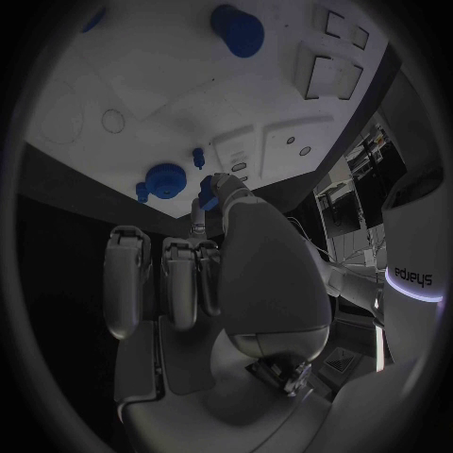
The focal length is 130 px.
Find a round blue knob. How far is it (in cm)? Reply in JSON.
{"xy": [162, 178], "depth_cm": 15.5}
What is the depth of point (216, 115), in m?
0.111
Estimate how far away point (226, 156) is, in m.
0.162
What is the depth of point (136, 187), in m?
0.163
